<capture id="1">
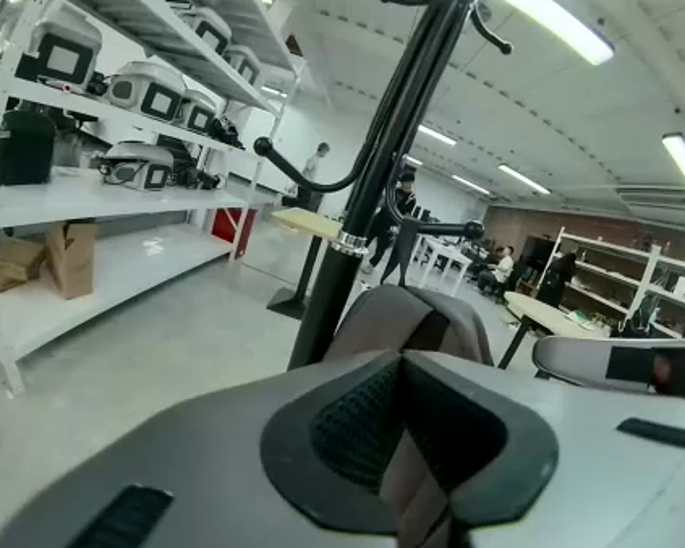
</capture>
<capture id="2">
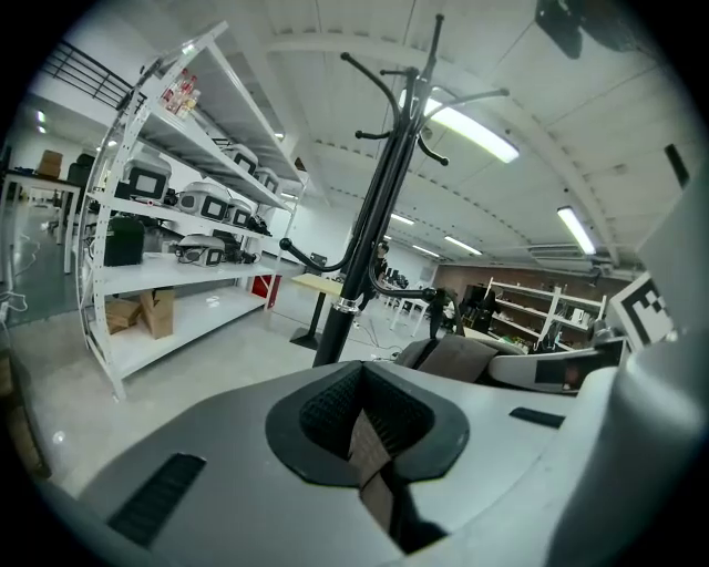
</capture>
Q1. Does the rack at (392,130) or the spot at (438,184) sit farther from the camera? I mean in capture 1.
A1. the spot at (438,184)

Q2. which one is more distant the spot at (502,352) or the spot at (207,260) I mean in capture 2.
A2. the spot at (207,260)

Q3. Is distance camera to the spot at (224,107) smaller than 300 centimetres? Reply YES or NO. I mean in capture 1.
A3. YES

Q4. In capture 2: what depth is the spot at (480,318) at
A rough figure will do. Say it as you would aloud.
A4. three hundred sixty-two centimetres

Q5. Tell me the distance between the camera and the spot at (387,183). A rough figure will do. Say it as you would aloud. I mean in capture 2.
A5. twenty-seven centimetres

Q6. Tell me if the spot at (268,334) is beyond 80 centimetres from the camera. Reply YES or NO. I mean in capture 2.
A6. YES

